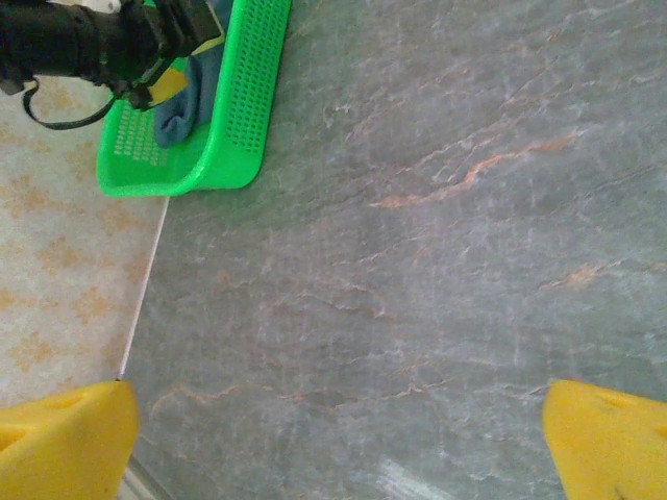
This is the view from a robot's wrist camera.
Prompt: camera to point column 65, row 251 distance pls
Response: About 23.2in

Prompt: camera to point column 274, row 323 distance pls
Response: About 17.1in

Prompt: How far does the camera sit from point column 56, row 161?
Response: About 22.0in

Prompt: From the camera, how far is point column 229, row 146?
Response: About 16.7in

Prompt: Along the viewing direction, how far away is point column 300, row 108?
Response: About 18.6in

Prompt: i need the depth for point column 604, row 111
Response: About 11.2in

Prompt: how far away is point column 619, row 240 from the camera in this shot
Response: About 10.5in

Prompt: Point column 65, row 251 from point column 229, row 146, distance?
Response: About 13.7in

